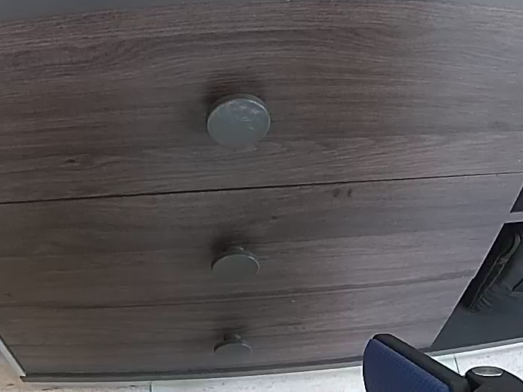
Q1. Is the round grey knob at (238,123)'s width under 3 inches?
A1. Yes.

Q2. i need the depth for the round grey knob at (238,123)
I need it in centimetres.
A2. 43.4 centimetres.

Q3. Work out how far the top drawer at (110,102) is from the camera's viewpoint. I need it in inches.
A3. 17.5 inches.

